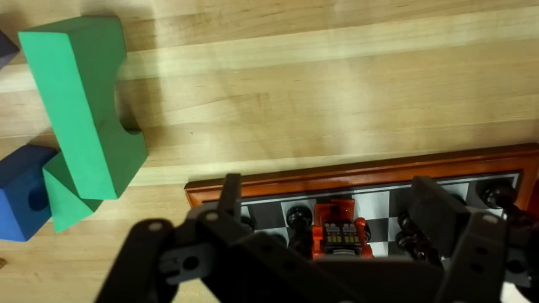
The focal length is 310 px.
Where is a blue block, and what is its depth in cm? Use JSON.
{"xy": [20, 199], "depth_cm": 31.0}
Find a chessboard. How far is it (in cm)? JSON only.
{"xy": [358, 180], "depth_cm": 33.4}
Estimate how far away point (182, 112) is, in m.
0.320
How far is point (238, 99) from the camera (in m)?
0.309
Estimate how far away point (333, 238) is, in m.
0.289
